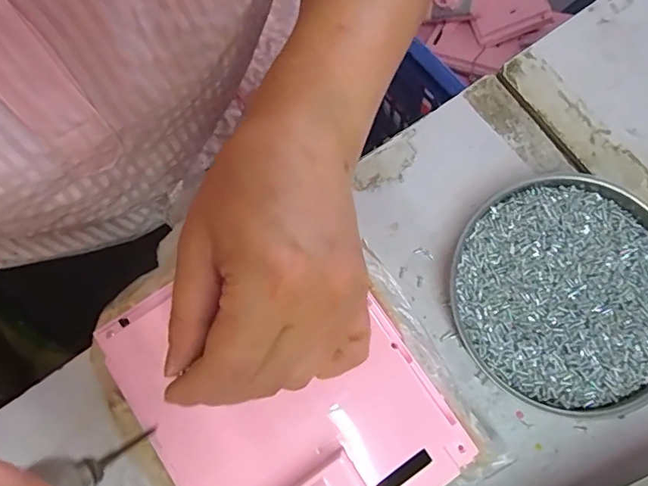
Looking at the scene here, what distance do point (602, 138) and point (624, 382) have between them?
0.15m

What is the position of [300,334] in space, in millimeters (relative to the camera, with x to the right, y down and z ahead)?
(-8, 35, 189)

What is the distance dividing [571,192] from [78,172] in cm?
27.5

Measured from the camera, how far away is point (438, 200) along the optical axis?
1.045 ft

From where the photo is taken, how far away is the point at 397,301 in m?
0.27

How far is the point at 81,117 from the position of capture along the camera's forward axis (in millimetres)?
233

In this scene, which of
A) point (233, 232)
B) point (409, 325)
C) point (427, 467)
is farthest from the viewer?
point (409, 325)

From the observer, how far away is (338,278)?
7.52 inches

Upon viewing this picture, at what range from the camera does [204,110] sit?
302mm

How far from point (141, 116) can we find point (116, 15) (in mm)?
51

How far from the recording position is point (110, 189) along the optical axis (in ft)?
0.94

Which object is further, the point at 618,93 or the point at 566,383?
the point at 618,93

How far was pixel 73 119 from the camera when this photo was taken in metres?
0.23

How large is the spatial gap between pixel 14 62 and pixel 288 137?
0.11 m

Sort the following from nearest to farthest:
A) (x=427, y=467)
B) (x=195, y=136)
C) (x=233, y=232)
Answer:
(x=233, y=232)
(x=427, y=467)
(x=195, y=136)

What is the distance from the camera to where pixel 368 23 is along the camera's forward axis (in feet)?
0.80

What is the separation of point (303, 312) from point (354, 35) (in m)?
0.14

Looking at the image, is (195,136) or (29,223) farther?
(195,136)

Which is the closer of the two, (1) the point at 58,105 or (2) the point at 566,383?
(1) the point at 58,105

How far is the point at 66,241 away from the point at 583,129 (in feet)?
1.17

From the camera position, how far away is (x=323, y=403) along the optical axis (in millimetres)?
243

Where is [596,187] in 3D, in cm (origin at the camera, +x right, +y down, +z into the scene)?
(16.4, -3.3, 29.4)

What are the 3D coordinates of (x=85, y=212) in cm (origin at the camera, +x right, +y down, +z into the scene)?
(-13.6, -1.8, 29.5)
